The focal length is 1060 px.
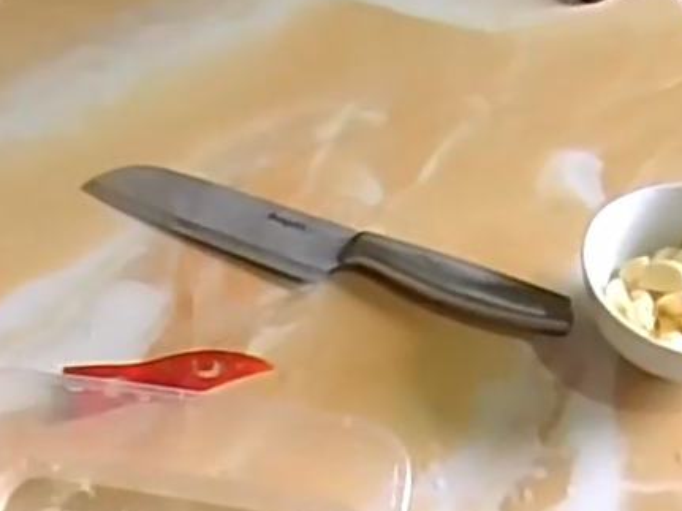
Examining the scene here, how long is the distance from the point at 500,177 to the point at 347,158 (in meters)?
0.091

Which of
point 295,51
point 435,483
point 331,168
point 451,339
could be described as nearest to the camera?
point 435,483

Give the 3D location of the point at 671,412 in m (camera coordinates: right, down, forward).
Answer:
(0.161, 0.077, 0.533)

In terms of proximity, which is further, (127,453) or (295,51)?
(295,51)

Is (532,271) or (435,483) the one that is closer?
(435,483)

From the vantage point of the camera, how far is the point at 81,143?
0.662 meters

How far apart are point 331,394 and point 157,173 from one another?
195 mm

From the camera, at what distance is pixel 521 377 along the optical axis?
54.2 centimetres

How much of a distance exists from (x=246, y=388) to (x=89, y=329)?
9.4 centimetres

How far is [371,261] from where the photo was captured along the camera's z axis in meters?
0.585

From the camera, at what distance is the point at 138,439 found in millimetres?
510

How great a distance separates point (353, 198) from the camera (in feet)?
2.069

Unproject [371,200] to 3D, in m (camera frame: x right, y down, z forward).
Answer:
(0.017, -0.032, 0.629)

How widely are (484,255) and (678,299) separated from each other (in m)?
0.117

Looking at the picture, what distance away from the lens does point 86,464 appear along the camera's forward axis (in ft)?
1.613

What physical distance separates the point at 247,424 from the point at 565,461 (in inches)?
6.07

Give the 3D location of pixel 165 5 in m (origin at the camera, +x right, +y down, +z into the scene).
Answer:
(-0.126, -0.179, 0.767)

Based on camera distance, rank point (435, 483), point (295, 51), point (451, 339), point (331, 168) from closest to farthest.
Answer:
1. point (435, 483)
2. point (451, 339)
3. point (331, 168)
4. point (295, 51)

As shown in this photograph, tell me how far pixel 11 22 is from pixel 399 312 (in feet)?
1.228

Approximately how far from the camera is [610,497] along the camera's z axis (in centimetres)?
49.9

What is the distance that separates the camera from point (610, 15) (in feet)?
2.415

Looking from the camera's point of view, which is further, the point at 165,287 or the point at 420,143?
the point at 420,143

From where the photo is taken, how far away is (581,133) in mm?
666
